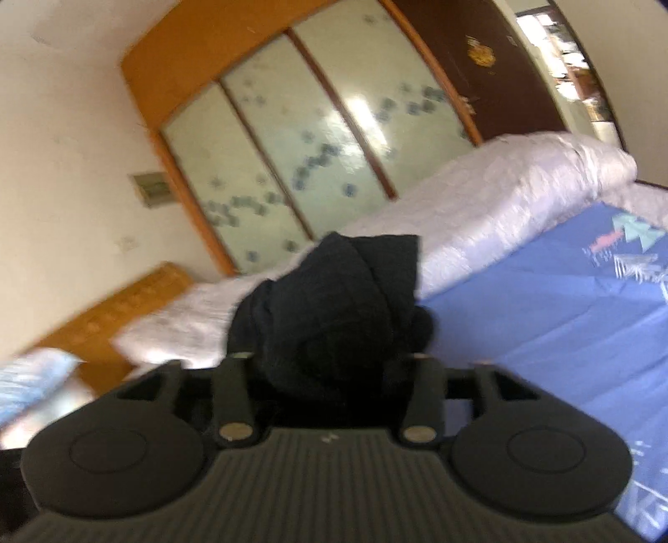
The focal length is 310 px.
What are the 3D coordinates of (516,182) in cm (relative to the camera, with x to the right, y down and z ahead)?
(48.7, -21.8, 63.4)

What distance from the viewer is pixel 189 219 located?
232.7 cm

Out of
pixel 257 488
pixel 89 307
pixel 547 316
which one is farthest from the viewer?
pixel 89 307

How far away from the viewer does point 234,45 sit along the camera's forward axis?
165.2cm

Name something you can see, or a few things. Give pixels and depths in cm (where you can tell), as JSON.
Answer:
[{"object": "pants", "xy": [342, 301]}, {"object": "white quilt", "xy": [479, 217], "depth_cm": 65.9}, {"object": "wooden headboard", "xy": [121, 309], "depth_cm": 139.6}, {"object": "pillow", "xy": [33, 384]}, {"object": "dark brown door", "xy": [479, 58], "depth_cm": 148.9}]

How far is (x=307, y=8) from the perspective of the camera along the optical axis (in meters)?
1.476

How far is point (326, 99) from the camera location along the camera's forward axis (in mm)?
1768

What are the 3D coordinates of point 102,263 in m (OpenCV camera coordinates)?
(-1.242, -0.041, 1.452)

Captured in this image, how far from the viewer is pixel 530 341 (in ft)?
1.248

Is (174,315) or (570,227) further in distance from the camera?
(174,315)

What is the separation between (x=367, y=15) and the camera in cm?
146.6

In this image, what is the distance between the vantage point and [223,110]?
77.42 inches

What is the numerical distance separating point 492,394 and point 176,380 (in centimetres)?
8.5

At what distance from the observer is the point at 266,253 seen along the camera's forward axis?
2.324 meters

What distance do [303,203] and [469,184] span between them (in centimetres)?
136.3

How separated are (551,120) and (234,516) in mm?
2476

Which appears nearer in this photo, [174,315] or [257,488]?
[257,488]

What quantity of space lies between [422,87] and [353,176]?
29.53 inches
